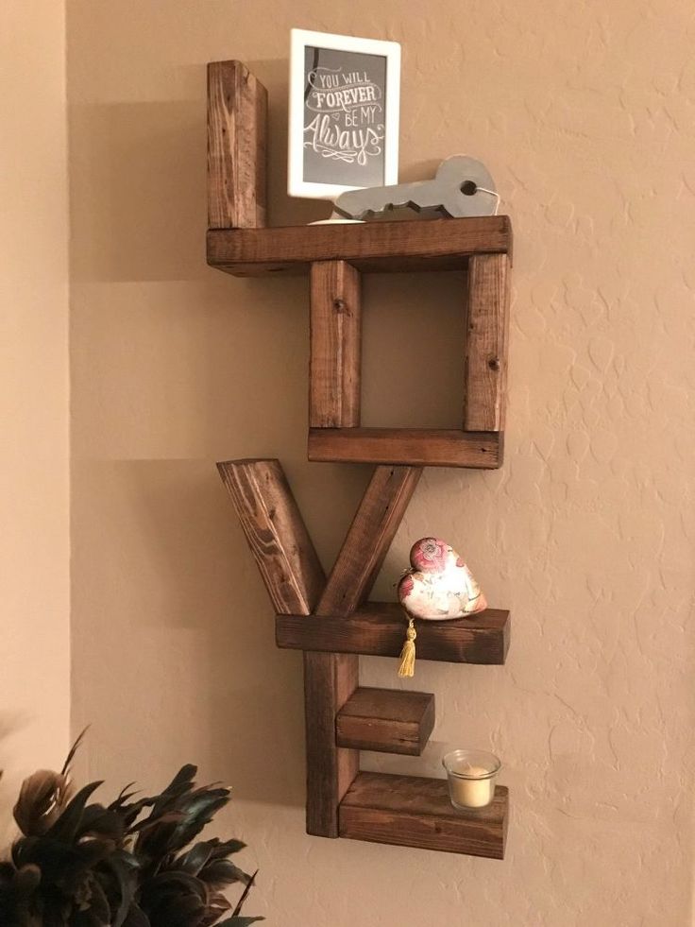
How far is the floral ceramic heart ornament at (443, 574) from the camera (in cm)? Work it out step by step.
Edges: (398, 598), (485, 598)
Physical span ≈ 10.3 cm
Span in pixels = 485 - 398 = 87 px
Focal length ≈ 840 px
Distance from the camera = focal length · physical span / span in pixels = 840 · 10.3 / 87 = 99.4 cm
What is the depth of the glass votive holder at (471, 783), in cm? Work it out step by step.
Edges: (471, 750), (471, 810)
Physical span ≈ 7.3 cm
Span in pixels = 810 - 750 = 60 px
Distance from the camera = focal length · physical span / span in pixels = 840 · 7.3 / 60 = 102.2 cm
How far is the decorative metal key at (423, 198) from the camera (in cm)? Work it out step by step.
Edges: (334, 200), (499, 196)
Physical span ≈ 19.7 cm
Span in pixels = √((499 - 334)² + (200 - 196)²) = 165 px
Distance from the camera = focal length · physical span / span in pixels = 840 · 19.7 / 165 = 100.3 cm
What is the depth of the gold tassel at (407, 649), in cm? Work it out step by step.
Edges: (410, 618), (405, 678)
Physical span ≈ 7.1 cm
Span in pixels = √((410 - 405)² + (678 - 618)²) = 60 px
Distance from the camera = focal length · physical span / span in pixels = 840 · 7.1 / 60 = 99.4 cm
